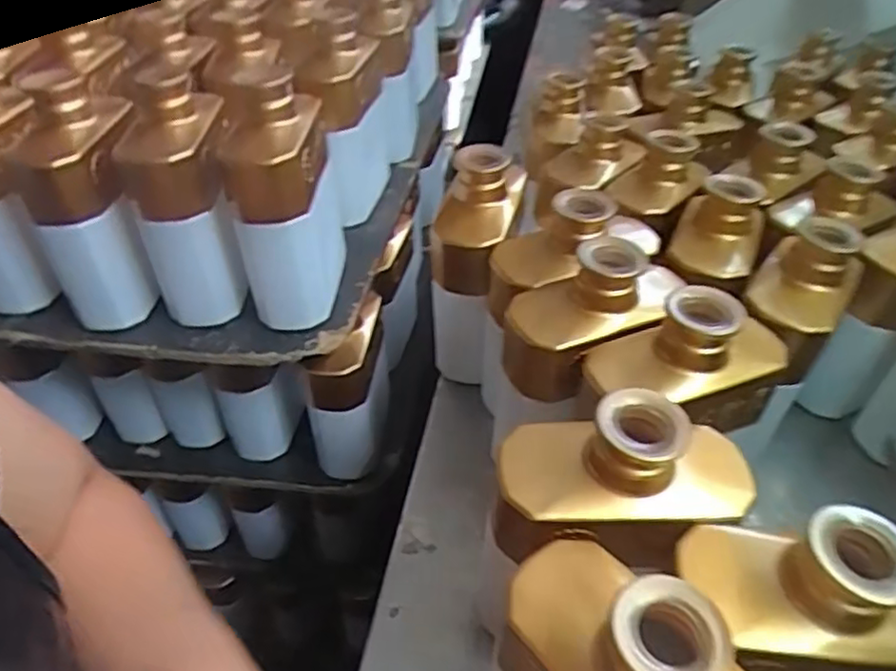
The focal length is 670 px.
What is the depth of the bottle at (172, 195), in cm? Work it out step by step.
Endpoints: (161, 66), (197, 326)
Physical size ≈ 18.7 cm
Apparent size = √((197 - 161)² + (326 - 66)²) = 262 px
Distance from the camera = focal length · physical size / apparent size = 670 · 18.7 / 262 = 47.8 cm
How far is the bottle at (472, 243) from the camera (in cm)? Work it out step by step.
Endpoints: (494, 144), (441, 376)
Physical size ≈ 17.6 cm
Apparent size = √((494 - 441)² + (376 - 144)²) = 238 px
Distance from the camera = focal length · physical size / apparent size = 670 · 17.6 / 238 = 49.5 cm
